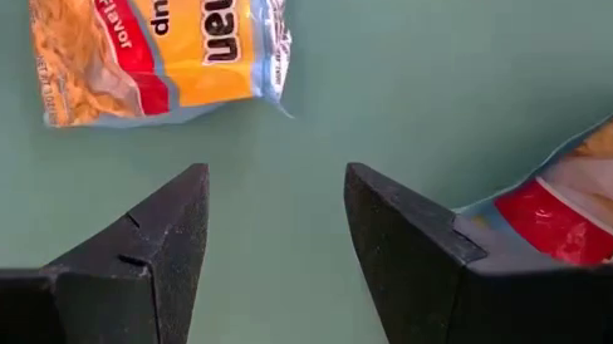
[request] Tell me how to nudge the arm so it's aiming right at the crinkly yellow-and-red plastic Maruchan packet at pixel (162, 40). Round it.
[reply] 0.04 m to the left, 0.03 m up.
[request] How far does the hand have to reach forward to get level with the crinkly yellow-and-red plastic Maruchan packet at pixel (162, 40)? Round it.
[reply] 0.07 m.
